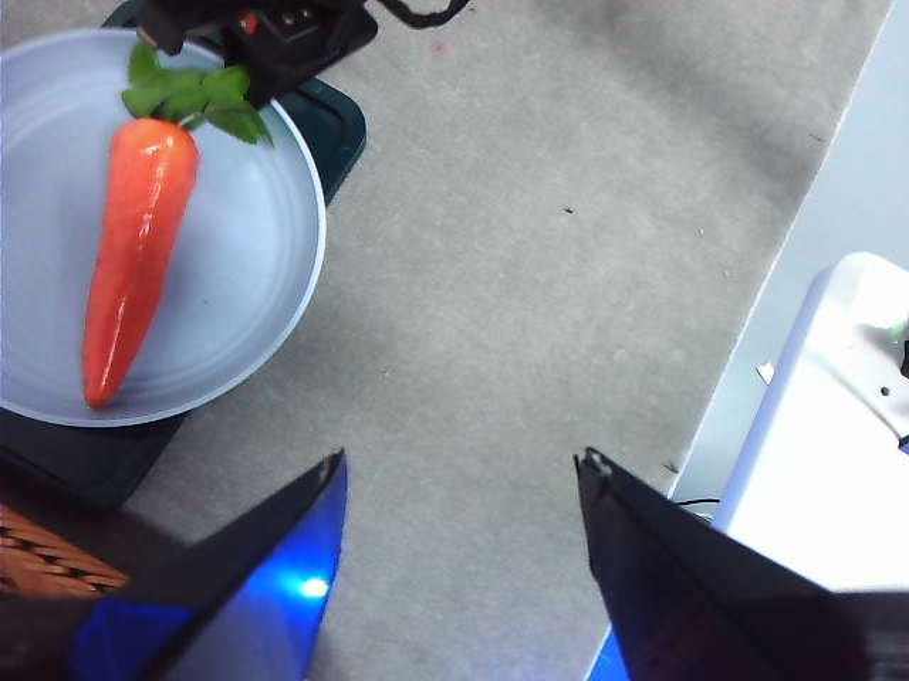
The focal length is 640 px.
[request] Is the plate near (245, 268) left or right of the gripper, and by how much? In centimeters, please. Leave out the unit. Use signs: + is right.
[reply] -11.8
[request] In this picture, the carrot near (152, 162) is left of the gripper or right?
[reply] left
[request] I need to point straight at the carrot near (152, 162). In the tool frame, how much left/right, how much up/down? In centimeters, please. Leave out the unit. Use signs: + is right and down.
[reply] [-15.1, -4.3]
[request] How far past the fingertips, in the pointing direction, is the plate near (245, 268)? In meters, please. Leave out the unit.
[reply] 0.222
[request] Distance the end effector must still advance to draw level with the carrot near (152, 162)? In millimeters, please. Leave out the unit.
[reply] 210
